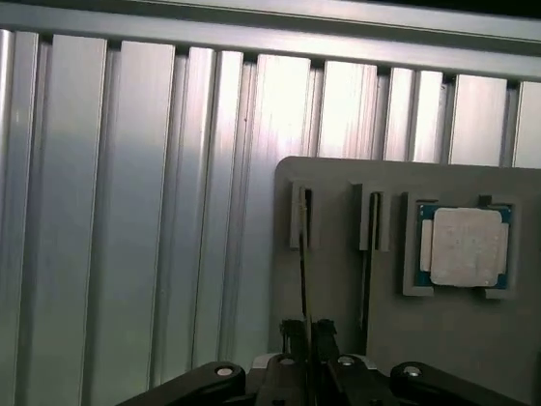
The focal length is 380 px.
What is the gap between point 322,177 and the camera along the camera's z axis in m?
0.221

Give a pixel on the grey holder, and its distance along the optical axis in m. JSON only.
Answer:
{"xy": [457, 352], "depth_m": 0.219}

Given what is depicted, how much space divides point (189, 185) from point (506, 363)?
0.217 meters

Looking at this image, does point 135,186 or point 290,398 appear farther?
point 135,186

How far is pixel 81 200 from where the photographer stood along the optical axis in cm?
22.6

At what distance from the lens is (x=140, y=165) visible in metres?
0.226

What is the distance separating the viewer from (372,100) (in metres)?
0.227

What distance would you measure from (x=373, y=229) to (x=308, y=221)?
3.4 centimetres

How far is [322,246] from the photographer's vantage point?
220mm

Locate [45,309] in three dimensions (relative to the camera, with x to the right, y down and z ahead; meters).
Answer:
(-0.132, 0.063, 0.225)

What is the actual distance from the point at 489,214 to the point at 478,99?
0.236ft

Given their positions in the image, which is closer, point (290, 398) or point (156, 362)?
point (290, 398)

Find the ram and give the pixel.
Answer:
(305, 256)

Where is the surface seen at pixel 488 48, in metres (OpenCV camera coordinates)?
(0.132, -0.094, 0.226)

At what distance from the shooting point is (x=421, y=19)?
22.4cm

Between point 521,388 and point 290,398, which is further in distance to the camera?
point 521,388

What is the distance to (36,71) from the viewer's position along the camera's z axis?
228 millimetres

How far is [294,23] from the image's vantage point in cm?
22.5

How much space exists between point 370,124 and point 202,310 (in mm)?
149
